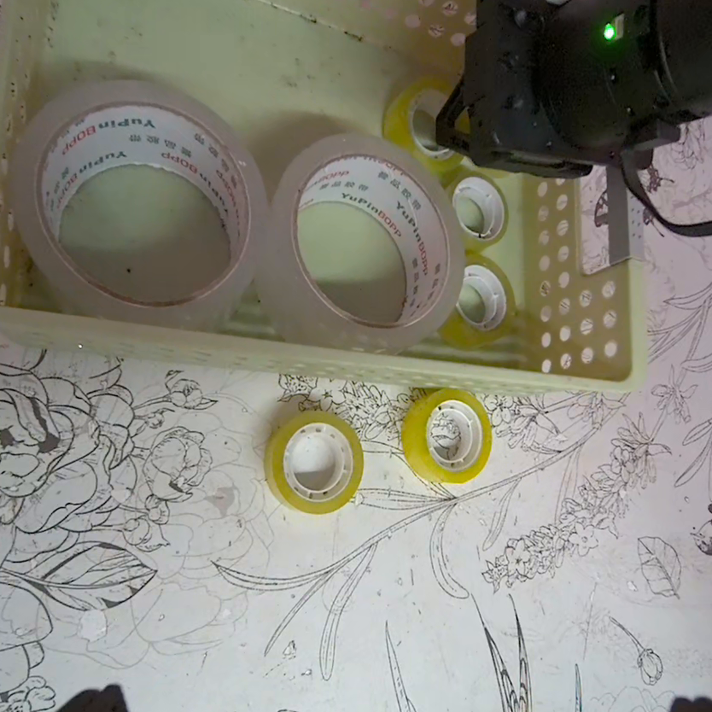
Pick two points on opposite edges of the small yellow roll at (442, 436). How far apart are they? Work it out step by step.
Physical size ≈ 5.1 cm
Edges: (403, 436), (492, 436)
Size in pixels = 492 − 403 = 89 px
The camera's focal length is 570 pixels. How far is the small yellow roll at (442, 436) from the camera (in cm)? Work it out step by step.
Depth = focal length × physical size / size in pixels = 570 × 5.1 / 89 = 32.7 cm
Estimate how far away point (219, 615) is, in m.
0.267
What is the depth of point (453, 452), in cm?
33.0
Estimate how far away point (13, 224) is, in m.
0.227
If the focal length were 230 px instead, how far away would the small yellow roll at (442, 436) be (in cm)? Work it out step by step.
Depth = focal length × physical size / size in pixels = 230 × 5.1 / 89 = 13.2 cm
